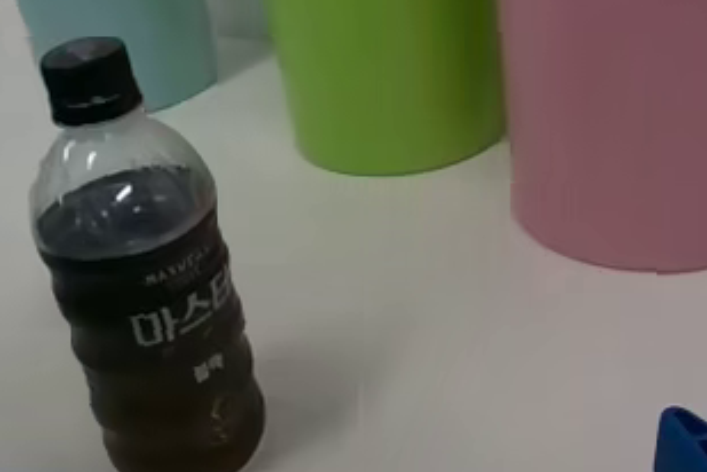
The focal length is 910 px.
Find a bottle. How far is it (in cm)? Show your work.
Pixel: (152, 276)
Opposite edges: (50, 285), (224, 246)
Size in pixels = √((224 - 50)² + (285 - 246)²) = 178 px
Physical size ≈ 6.5 cm
Depth = focal length × physical size / size in pixels = 910 × 6.5 / 178 = 33.2 cm
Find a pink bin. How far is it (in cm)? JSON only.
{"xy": [657, 12], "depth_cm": 39.5}
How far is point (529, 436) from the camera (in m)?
0.371
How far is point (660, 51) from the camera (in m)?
0.403
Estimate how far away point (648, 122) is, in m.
0.421
